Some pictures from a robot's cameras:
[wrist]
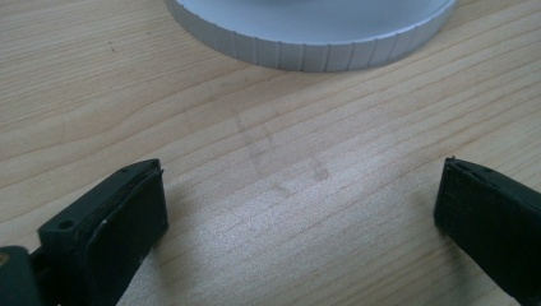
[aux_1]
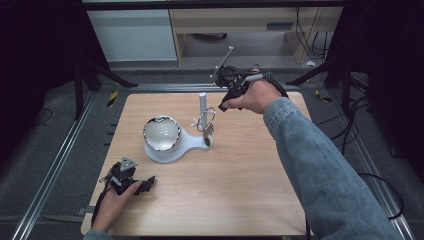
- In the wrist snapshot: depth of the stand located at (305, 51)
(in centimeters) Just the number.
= 12.1
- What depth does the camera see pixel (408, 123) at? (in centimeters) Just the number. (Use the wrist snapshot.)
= 12.1
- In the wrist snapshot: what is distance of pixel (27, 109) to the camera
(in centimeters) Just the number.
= 12.4
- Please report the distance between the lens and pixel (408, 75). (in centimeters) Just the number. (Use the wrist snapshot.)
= 13.0
